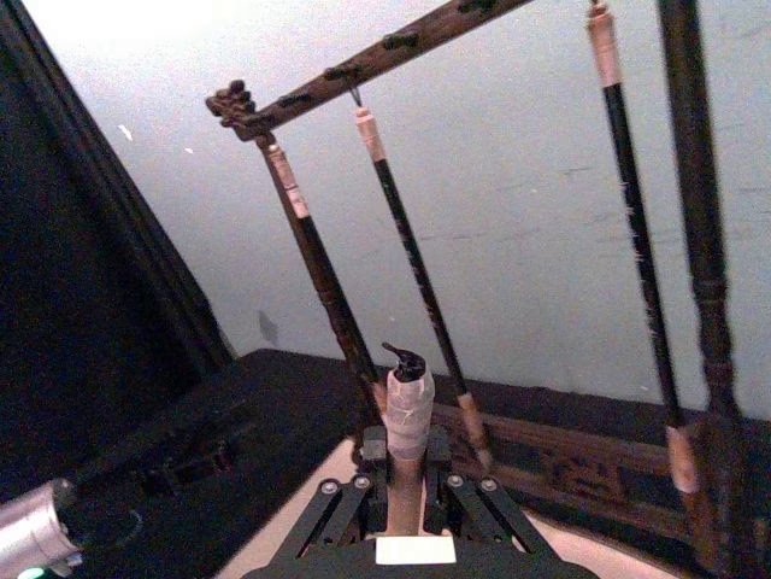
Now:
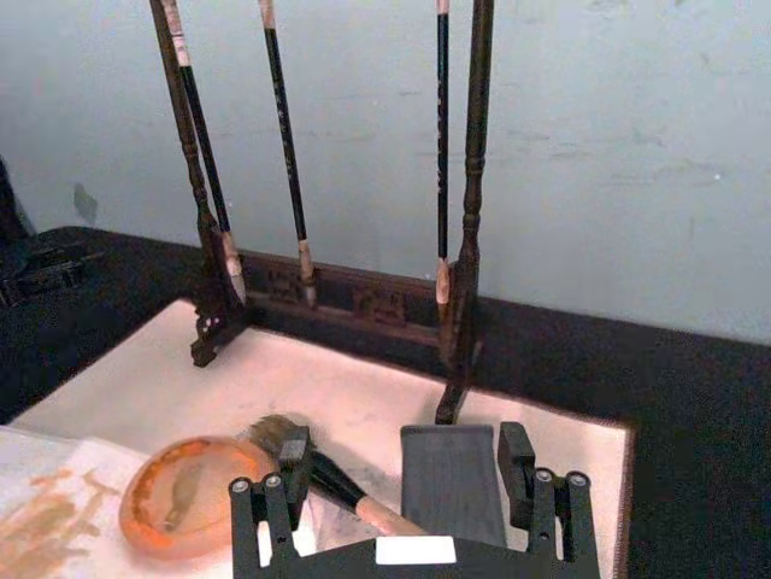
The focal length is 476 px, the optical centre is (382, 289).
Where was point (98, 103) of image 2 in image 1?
[264, 240]
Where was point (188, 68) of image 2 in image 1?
[307, 217]
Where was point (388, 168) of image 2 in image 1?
[564, 262]
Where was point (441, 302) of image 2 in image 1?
[686, 490]
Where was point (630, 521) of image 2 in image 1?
out of view
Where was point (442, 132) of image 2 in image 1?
[643, 252]
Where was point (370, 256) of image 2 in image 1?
[559, 366]
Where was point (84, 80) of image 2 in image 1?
[251, 222]
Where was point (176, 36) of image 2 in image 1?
[290, 189]
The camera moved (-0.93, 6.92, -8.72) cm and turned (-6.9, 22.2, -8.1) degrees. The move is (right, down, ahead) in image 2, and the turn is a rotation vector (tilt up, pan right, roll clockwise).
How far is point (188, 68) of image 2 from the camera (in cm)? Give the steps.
In image 1: (307, 217)
Lens distortion: small
With the camera's turn undone = (307, 217) rotated by (6.9, -22.2, 8.1) degrees = (107, 114)
Shift in x = 107 − 188 = -81 px
Pixels from centre = 107 − 382 = -275 px
Depth = (focal length × move right − pixels from centre × move ahead) / shift = (476 × (-0.93) − (-275) × (-8.72)) / (-81) = (-442.68 − 2398) / (-81) = -2840.68 / (-81) = 35.1 cm
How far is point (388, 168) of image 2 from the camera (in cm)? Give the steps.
In image 1: (564, 262)
Lens distortion: small
With the camera's turn undone = (564, 262) rotated by (6.9, -22.2, 8.1) degrees = (378, 219)
Shift in y = 219 − 168 = 51 px
Pixels from centre = 219 − 289 = -70 px
Depth = (focal length × move down − pixels from centre × move ahead) / shift = (476 × 6.92 − (-70) × (-8.72)) / 51 = (3293.92 − 610.4) / 51 = 2683.52 / 51 = 52.6 cm
